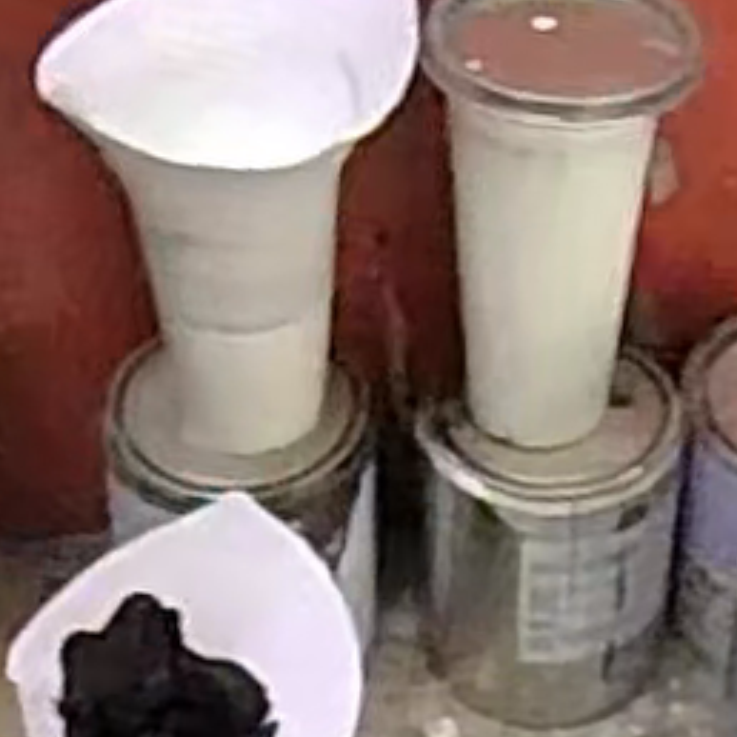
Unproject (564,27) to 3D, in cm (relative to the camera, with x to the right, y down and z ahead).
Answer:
(6.7, -11.6, 64.3)

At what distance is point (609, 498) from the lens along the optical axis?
0.712 m

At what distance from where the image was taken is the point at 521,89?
2.064ft

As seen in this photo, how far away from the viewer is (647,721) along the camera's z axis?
2.586 feet

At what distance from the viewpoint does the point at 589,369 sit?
71.0 cm

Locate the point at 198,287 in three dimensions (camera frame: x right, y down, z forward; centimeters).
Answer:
(-5.9, -2.9, 67.5)

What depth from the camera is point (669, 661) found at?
808mm

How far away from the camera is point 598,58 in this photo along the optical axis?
0.637 m

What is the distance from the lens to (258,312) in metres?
0.682

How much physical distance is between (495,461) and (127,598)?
14.7 centimetres

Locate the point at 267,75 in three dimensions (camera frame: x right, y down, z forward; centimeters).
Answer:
(-3.4, -9.8, 63.9)

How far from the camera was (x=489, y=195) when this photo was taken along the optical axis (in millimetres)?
657

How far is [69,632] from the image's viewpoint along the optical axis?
26.87 inches

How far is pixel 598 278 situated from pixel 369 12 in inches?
4.83

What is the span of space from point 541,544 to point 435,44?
20.1cm
